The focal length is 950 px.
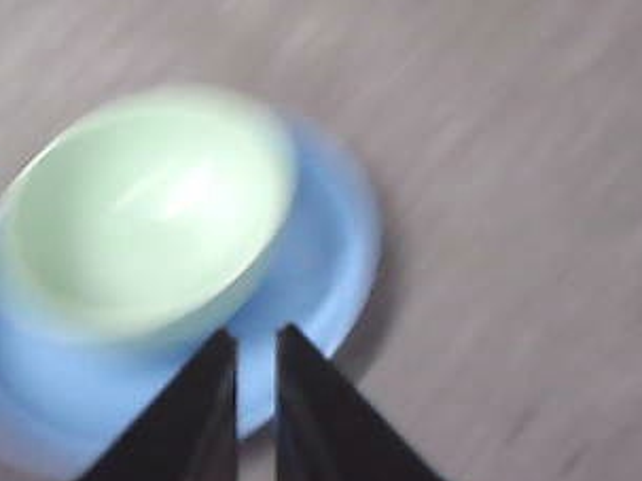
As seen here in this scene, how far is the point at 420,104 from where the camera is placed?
0.535 metres

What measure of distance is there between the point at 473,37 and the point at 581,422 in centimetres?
24.8

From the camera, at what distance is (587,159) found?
495 millimetres

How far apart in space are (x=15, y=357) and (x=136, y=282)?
6.6 centimetres

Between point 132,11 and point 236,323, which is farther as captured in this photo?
point 132,11

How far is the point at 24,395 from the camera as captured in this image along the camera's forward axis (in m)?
0.439

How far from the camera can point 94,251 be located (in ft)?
1.575

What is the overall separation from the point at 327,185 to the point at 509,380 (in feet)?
0.416

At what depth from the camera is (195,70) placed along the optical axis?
578 millimetres

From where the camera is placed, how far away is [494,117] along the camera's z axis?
20.54 inches

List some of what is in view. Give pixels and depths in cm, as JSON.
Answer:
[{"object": "bowl", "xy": [147, 208], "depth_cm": 49.2}]

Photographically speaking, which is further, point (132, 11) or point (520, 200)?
point (132, 11)

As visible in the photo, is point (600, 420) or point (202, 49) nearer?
point (600, 420)

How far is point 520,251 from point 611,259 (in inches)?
1.58

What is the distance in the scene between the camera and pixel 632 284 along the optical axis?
1.465 ft

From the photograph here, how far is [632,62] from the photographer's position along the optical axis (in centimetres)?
53.4

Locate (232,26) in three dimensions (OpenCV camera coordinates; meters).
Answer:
(-0.057, -0.137, 0.601)

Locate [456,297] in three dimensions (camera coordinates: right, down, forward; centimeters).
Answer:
(6.2, 2.6, 45.3)
